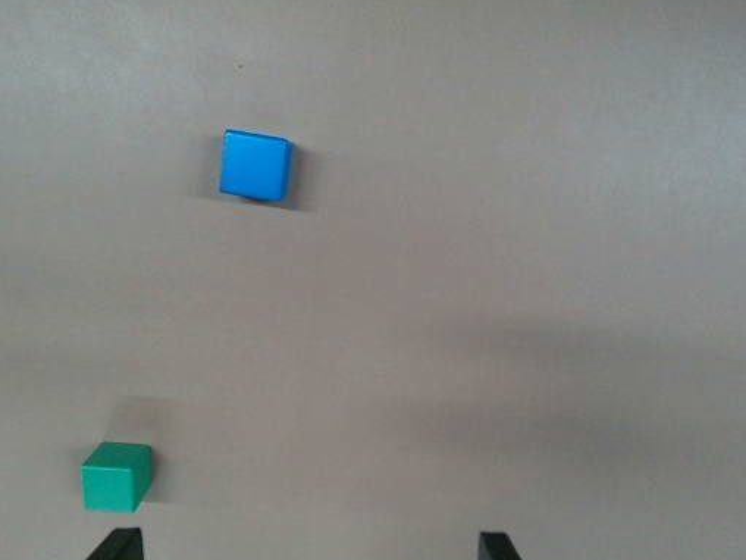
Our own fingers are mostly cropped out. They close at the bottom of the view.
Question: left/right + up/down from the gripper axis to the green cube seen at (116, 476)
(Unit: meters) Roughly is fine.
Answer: 0.21 meters to the left and 0.11 meters down

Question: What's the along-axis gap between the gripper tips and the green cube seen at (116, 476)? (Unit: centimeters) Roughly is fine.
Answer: about 36 centimeters

